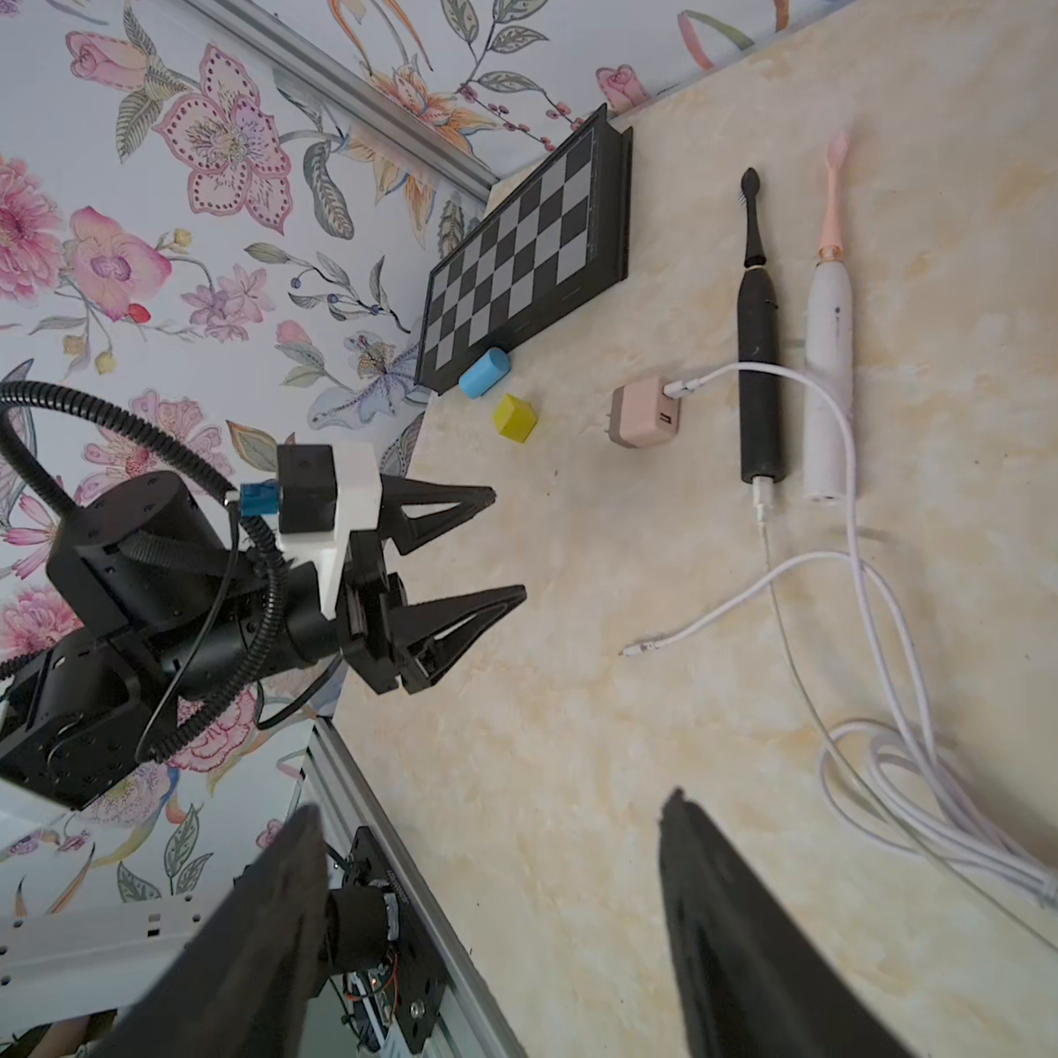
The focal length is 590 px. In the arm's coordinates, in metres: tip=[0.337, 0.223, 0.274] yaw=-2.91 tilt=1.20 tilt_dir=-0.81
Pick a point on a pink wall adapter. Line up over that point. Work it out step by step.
Pink wall adapter: pixel (641, 409)
Spot straight below the gripper: (1016, 843)
Gap right in the image ≈ -0.134 m
Gap up in the image ≈ 0.260 m
Image right, in the arm's axes = (cos(yaw), sin(yaw)) = (cos(-2.91), sin(-2.91)) = (-0.973, -0.230)
Image up, in the arm's axes = (-sin(yaw), cos(yaw)) = (0.230, -0.973)
Move = gap right · image right + gap up · image up = -0.134 · (-0.973, -0.230) + 0.260 · (0.230, -0.973) = (0.190, -0.222) m
Goal = tip + move = (0.337, 0.223) + (0.190, -0.222) = (0.527, 0.001) m
Length of the move = √(0.190² + (-0.222)²) = 0.292 m
Already lined up (within 0.02 m)? 0.292 ≥ 0.02, so no
